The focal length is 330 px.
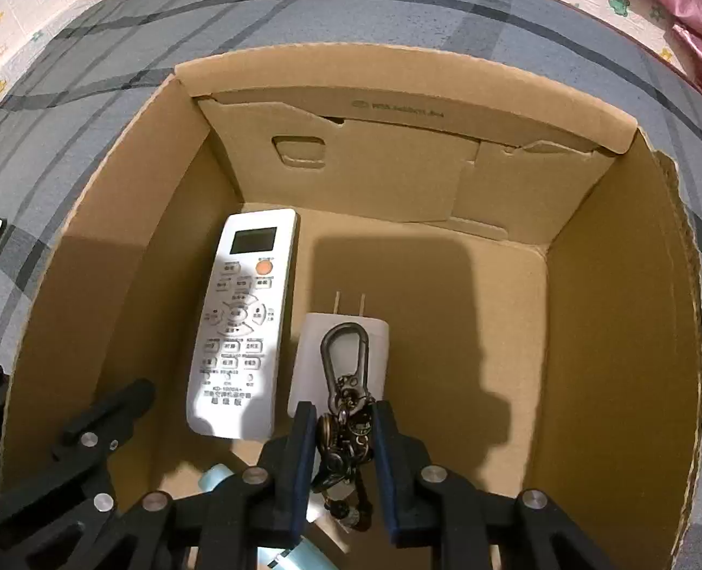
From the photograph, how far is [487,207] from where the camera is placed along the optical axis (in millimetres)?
170

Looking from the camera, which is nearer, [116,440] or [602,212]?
[116,440]

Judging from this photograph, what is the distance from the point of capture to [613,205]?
11.4 centimetres

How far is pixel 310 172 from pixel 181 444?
173 millimetres

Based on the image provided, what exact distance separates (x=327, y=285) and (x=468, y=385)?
9.5 cm

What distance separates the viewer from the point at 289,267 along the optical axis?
0.18 metres

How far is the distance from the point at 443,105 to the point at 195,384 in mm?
172

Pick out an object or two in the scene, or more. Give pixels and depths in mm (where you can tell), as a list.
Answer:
- open cardboard box (620,286): 105 mm
- large white charger (317,361)
- white remote (240,318): 163 mm
- carabiner (343,350): 144 mm

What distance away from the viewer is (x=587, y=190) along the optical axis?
0.13 meters

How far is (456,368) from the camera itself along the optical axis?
0.17 metres

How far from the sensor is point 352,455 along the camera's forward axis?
0.352 feet

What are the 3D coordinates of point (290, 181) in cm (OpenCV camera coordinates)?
(-3.6, -6.3, 19.4)

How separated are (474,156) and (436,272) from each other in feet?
0.23

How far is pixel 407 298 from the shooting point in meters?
0.18

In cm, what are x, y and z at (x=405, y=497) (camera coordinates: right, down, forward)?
(1.3, 4.9, 6.6)

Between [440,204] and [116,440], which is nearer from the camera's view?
[116,440]

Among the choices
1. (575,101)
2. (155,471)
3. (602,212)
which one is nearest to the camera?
(575,101)

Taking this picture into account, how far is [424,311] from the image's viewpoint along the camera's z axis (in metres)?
0.18
